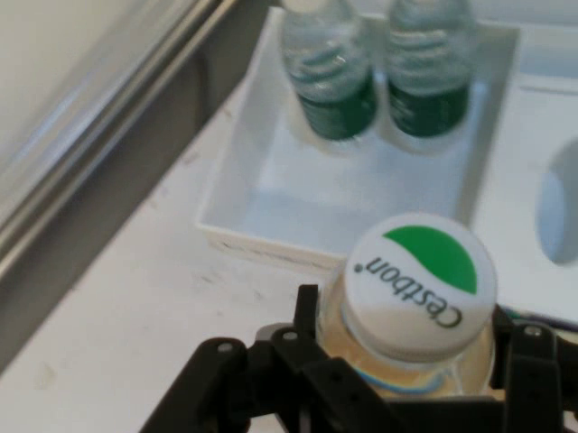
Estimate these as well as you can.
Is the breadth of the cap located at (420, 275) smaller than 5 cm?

yes

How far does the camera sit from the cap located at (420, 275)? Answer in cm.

The cap located at (420, 275) has a depth from the camera of 13.7 cm.

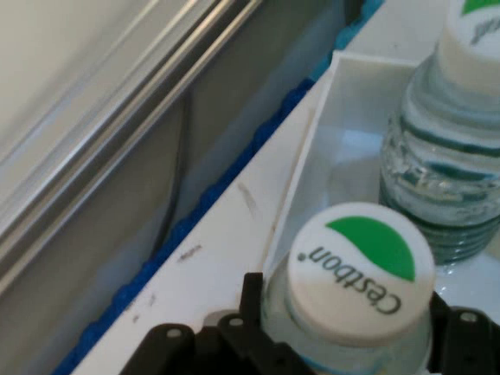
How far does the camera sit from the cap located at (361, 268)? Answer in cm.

The cap located at (361, 268) has a depth from the camera of 13.5 cm.

